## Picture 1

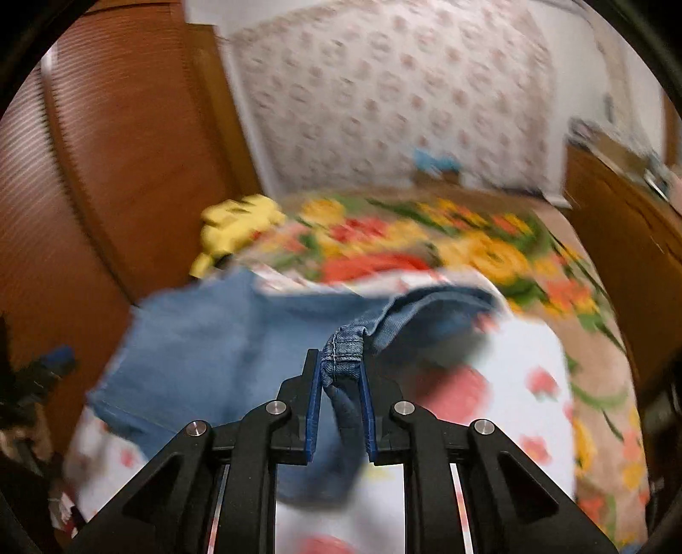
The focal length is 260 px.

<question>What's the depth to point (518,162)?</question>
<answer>1.242 meters</answer>
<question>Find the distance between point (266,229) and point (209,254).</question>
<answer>0.276 meters</answer>
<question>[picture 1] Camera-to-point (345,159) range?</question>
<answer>1.663 meters</answer>
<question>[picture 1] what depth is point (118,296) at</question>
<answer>0.676 meters</answer>
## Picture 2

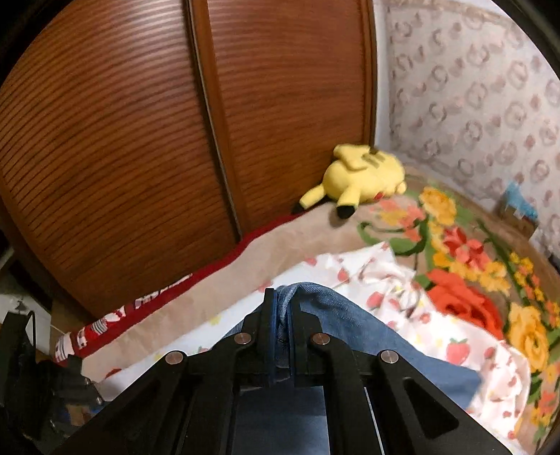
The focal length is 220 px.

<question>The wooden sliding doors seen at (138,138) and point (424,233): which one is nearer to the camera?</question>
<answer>the wooden sliding doors seen at (138,138)</answer>
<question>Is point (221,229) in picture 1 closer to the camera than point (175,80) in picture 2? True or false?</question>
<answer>false</answer>
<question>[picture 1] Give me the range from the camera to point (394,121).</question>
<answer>1.393 meters</answer>
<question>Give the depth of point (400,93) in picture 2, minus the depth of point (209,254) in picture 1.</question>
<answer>0.235 meters</answer>
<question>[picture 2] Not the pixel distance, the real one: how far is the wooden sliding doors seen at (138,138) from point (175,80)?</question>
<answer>0.143 meters</answer>
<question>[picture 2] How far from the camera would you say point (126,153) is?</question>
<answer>0.366 meters</answer>
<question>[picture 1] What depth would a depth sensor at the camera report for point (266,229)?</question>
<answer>1.104 meters</answer>
